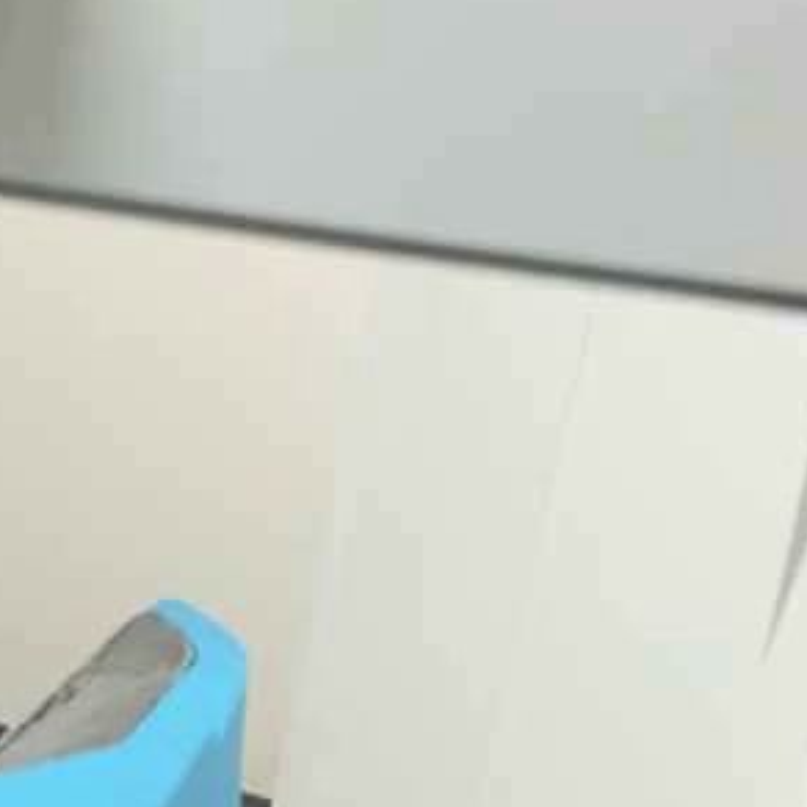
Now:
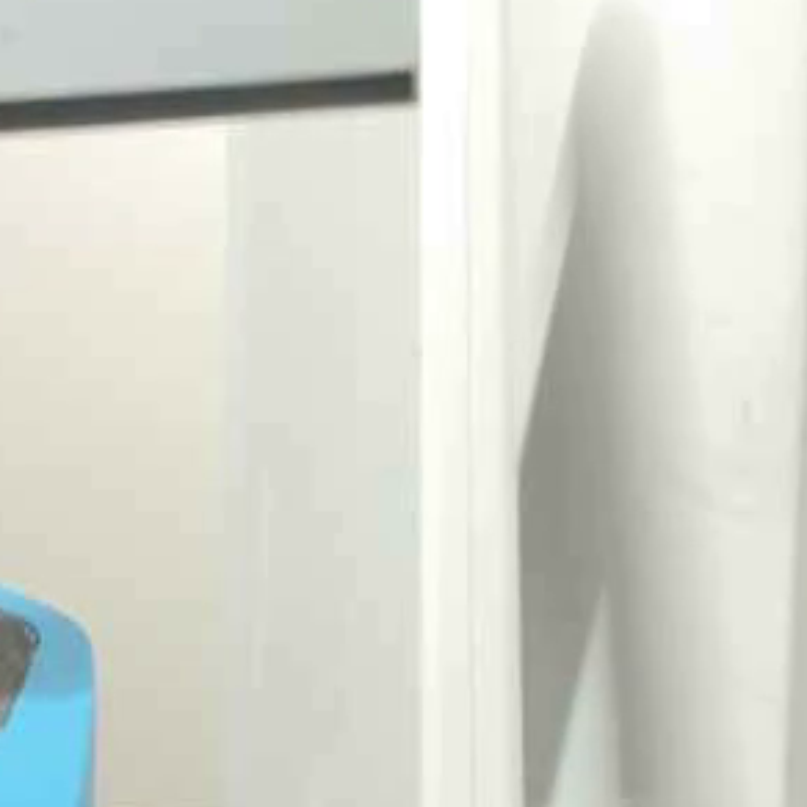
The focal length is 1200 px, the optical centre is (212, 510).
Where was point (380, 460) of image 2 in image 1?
[568, 650]
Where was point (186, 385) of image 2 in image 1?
[281, 265]
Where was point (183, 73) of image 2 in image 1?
[448, 211]
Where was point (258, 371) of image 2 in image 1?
[398, 400]
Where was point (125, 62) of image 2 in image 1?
[346, 169]
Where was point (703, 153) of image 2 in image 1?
out of view
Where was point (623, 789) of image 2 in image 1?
out of view
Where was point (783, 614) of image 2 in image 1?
out of view
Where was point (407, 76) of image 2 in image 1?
out of view
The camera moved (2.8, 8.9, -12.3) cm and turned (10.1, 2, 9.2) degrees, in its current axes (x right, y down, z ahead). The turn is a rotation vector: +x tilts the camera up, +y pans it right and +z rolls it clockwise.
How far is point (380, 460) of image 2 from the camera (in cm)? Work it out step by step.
Same point in image 1: (568, 650)
Lens distortion: small
With the camera's turn undone = (568, 650) rotated by (-10.1, -2, -9.2) degrees = (569, 810)
Shift in y = 810 - 460 = 350 px
Pixels from centre = 810 - 510 = 300 px
Depth = (focal length * move down - pixels from centre * move ahead) / shift = (1200 * 8.9 - 300 * (-12.3)) / 350 = (10680 - (-3690)) / 350 = 14370 / 350 = 41.1 cm
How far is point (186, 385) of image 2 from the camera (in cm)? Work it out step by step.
Same point in image 1: (281, 265)
Lens distortion: small
With the camera's turn undone = (281, 265) rotated by (-10.1, -2, -9.2) degrees = (216, 475)
Shift in y = 475 - 385 = 90 px
Pixels from centre = 475 - 510 = -35 px
Depth = (focal length * move down - pixels from centre * move ahead) / shift = (1200 * 8.9 - (-35) * (-12.3)) / 90 = (10680 - 430.5) / 90 = 10249.5 / 90 = 113.9 cm
